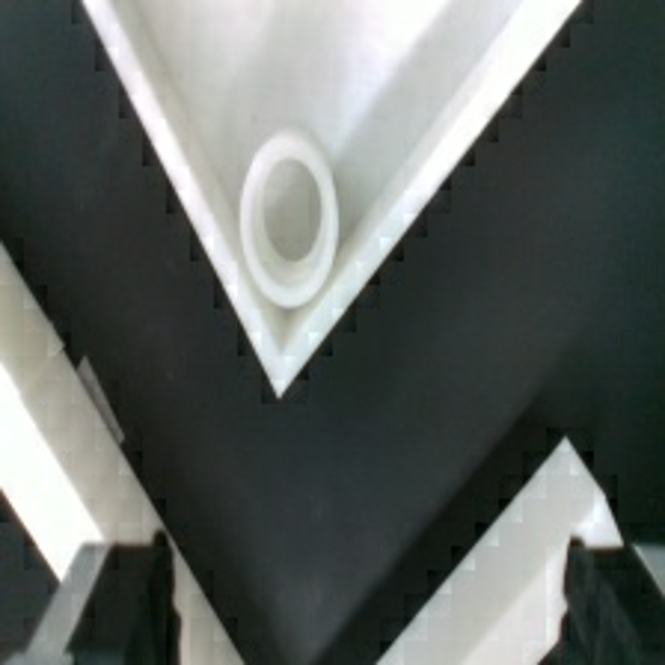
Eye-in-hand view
Which would the camera see as farther away: point x=129, y=224 or point x=645, y=518?
point x=645, y=518
Which would the camera see as farther away: point x=342, y=550 or point x=363, y=31?
point x=342, y=550
the depth at point x=259, y=369?
about 20.0cm
How far back from the lens is point x=114, y=176?
about 18.5cm
How far back from the lens is point x=366, y=354?
about 20.1cm
